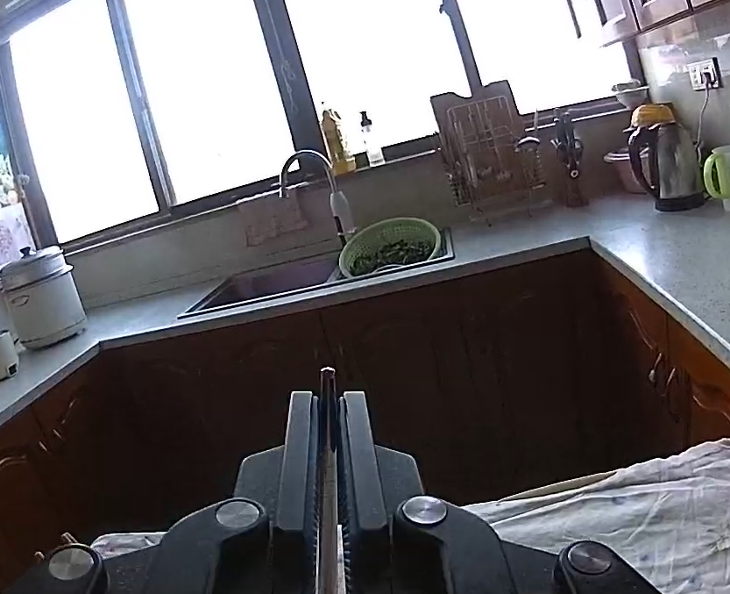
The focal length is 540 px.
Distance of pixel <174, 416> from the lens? From the lens, pixel <174, 416> is about 1548 mm away.
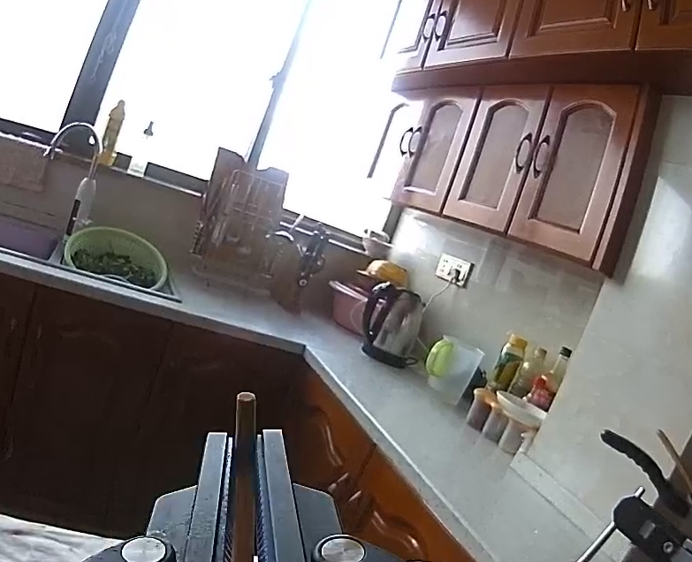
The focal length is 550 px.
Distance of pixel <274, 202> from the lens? From the lens, pixel <274, 202> is about 1799 mm away.
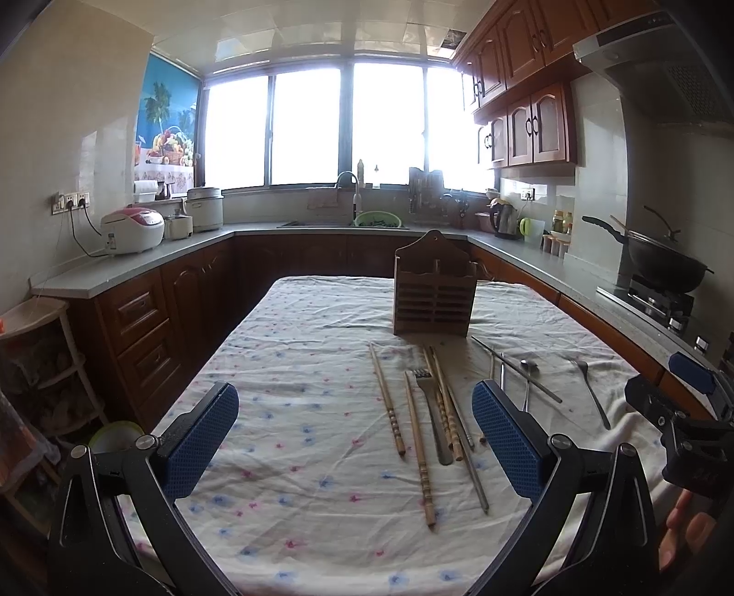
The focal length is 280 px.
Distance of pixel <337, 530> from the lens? From the lens, pixel <337, 530> is about 173 mm away.
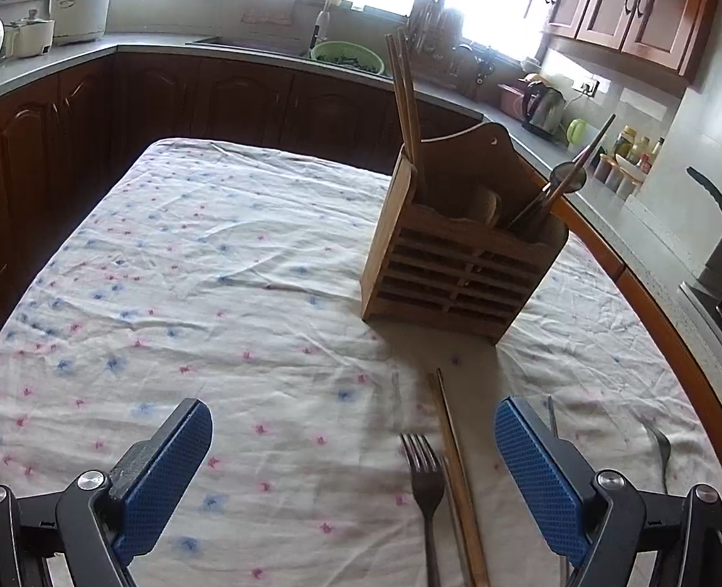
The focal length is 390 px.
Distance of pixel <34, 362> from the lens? From the lens, pixel <34, 362> is about 200 mm away.
